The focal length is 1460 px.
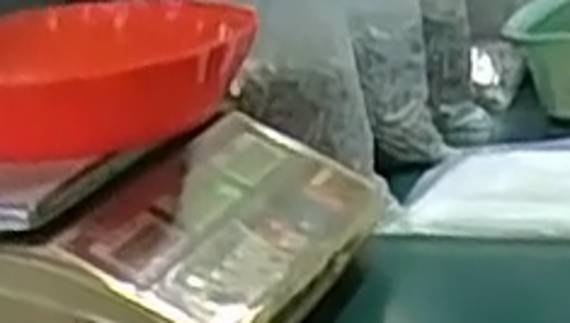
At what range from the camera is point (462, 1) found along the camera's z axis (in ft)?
3.81

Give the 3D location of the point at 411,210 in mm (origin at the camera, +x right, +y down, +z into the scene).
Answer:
(82, 32, 952)

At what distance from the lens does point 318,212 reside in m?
0.84

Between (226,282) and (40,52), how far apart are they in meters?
0.26

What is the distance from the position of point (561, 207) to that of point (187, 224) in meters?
0.26

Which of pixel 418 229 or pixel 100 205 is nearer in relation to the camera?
pixel 100 205

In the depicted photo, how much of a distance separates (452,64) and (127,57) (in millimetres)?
333

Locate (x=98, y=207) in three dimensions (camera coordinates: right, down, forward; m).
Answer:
(-0.095, 0.023, 0.734)

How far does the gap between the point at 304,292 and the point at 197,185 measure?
0.10 m

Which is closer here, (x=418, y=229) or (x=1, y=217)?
(x=1, y=217)

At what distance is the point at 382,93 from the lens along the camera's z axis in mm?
1041

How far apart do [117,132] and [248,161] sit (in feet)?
0.37

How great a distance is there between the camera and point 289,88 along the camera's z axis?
929 mm

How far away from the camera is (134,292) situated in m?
0.68

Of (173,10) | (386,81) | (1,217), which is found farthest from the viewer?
(386,81)

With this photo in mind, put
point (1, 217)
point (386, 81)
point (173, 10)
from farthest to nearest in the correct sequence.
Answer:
point (386, 81), point (173, 10), point (1, 217)

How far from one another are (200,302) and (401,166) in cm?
37.4

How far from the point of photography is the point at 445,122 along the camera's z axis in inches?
43.78

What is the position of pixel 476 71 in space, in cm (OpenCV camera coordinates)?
(15.4, -7.2, 118.2)

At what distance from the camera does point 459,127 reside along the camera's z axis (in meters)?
1.14

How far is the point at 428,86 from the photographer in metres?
1.08
